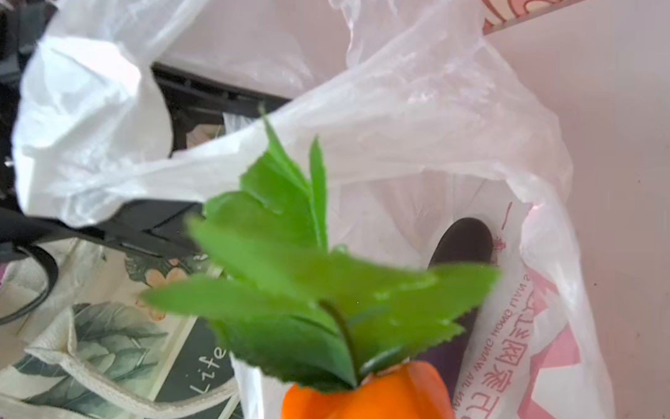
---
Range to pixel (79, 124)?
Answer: 14.9 centimetres.
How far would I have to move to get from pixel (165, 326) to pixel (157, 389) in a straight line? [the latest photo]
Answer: 4.8 centimetres.
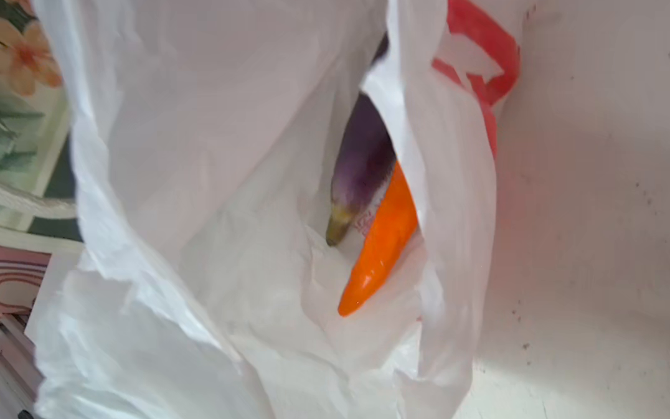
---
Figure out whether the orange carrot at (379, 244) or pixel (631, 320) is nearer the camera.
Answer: Pixel (631, 320).
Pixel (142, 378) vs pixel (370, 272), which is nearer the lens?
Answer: Pixel (142, 378).
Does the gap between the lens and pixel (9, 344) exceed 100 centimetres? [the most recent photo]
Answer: No.
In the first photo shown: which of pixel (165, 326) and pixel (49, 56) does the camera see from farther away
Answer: Pixel (165, 326).
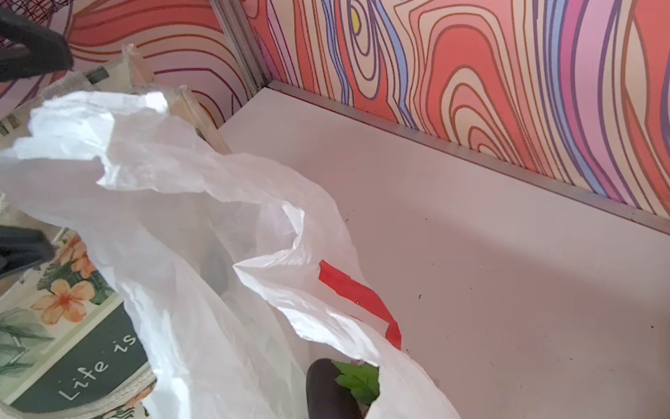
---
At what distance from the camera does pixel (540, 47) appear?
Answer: 46.4 centimetres.
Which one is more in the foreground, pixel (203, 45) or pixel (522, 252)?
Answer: Pixel (522, 252).
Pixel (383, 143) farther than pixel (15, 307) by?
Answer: 31.2 centimetres.
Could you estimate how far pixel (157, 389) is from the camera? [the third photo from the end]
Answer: 34.9 centimetres.
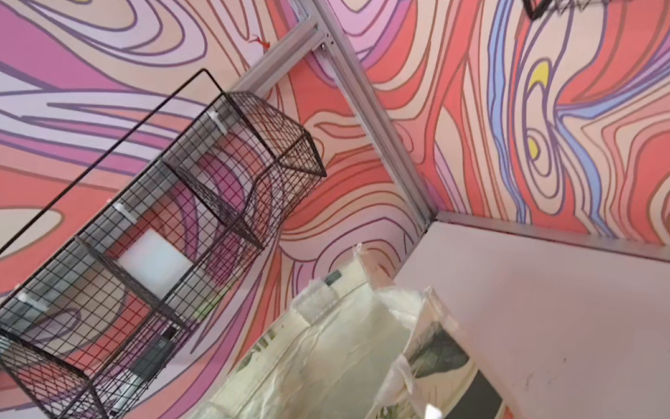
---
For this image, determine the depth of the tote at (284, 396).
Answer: 41.4 centimetres.
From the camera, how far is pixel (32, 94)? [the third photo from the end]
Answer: 30.2 centimetres.
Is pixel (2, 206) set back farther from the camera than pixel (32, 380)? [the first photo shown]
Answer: No.
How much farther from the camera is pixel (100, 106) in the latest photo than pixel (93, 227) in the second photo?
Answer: 41.8 centimetres.
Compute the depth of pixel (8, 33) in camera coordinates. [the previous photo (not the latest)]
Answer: 20.0 centimetres.
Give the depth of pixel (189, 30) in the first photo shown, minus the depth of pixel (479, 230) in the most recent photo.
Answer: -52.9 centimetres.
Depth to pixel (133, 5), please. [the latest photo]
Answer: 56.1 centimetres.
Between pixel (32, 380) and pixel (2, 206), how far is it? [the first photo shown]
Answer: 19.0 centimetres.
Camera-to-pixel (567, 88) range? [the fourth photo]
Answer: 47.8 centimetres.
